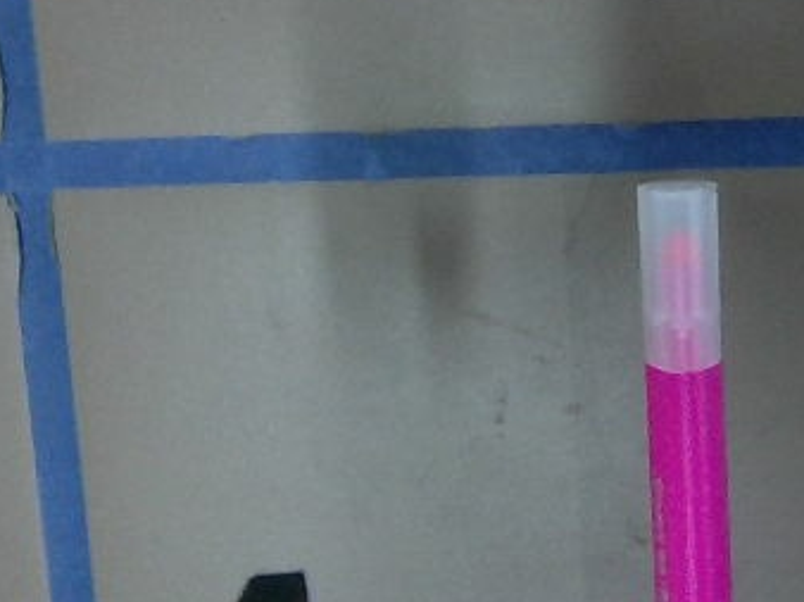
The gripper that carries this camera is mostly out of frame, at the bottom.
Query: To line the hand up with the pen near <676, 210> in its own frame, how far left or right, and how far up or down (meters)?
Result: 0.010 m to the right; 0.051 m up
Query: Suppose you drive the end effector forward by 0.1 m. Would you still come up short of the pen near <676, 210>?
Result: no
